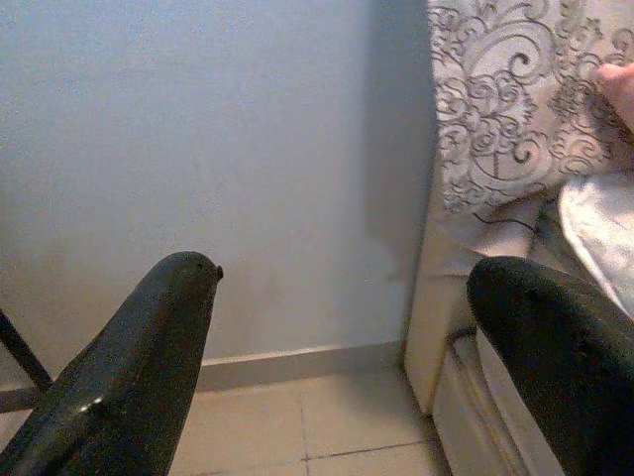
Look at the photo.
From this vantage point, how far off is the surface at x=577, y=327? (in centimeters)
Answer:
Around 6.7 centimeters
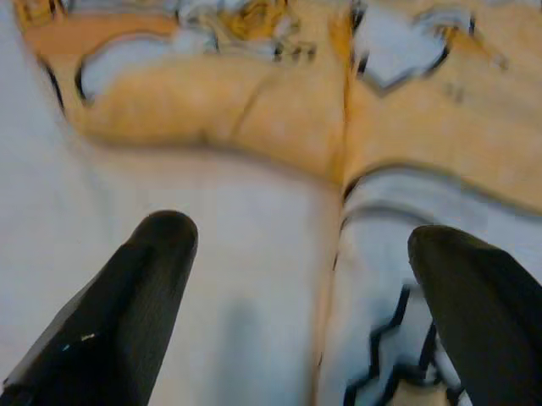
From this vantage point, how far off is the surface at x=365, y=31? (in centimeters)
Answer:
Around 29.6 centimeters
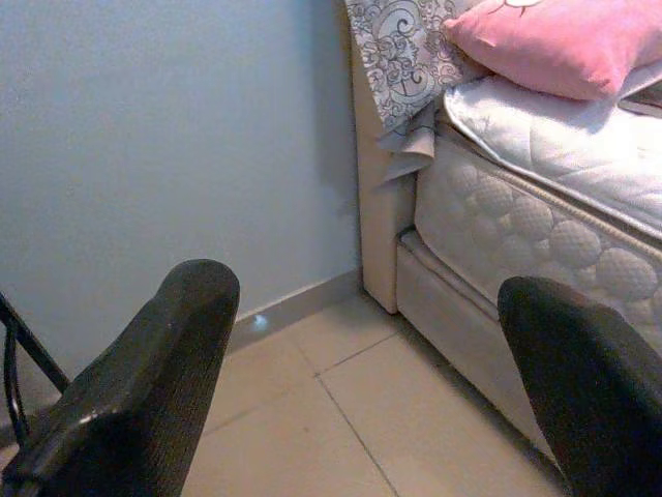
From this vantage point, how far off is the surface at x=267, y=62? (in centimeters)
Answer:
Around 75.9 centimeters
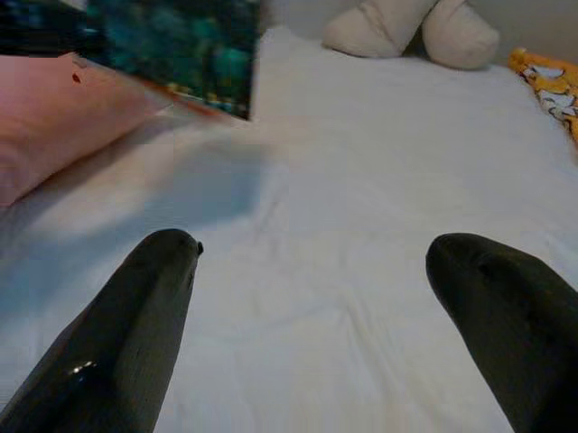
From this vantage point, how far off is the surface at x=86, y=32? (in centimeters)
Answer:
Around 26.0 centimeters
